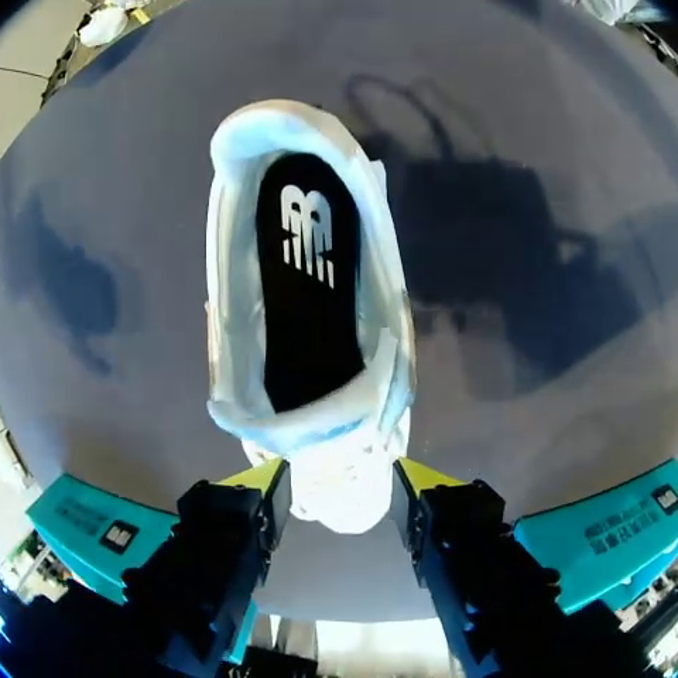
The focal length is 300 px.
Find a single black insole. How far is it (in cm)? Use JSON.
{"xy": [308, 295], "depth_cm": 17.3}
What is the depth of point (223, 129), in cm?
7.5
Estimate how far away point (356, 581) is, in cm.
32.5
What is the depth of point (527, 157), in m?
0.162
